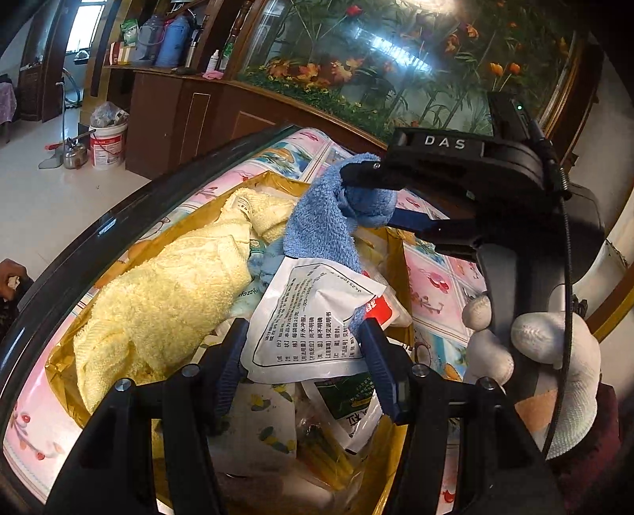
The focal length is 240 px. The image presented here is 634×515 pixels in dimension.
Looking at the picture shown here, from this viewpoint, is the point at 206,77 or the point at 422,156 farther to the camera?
the point at 206,77

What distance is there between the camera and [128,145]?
3.962ft

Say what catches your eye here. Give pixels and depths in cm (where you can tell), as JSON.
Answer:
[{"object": "gold tray", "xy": [59, 368]}, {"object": "white printed sachet", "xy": [312, 317], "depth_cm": 10.9}, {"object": "yellow towel", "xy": [166, 300], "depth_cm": 10.6}]

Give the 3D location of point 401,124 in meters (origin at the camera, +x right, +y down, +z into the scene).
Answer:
(0.544, -0.761, 1.143)

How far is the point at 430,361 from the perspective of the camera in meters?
0.222

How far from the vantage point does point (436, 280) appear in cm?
34.4

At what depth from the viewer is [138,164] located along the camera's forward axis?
1.289 m

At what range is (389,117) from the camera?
1.134m

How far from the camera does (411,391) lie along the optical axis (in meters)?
0.067

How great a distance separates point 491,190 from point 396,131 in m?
0.058

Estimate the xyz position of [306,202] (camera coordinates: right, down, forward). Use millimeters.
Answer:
(1, -41, 170)

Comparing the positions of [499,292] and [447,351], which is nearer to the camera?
[499,292]

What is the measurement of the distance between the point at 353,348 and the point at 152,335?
95 millimetres

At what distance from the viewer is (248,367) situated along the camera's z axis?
0.101m

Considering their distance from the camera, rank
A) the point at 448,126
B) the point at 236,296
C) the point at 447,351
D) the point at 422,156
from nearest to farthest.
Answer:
the point at 422,156 → the point at 236,296 → the point at 447,351 → the point at 448,126

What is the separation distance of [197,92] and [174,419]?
1482 millimetres

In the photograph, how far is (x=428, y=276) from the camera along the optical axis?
0.340m

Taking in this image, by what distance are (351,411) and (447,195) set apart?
0.141 meters
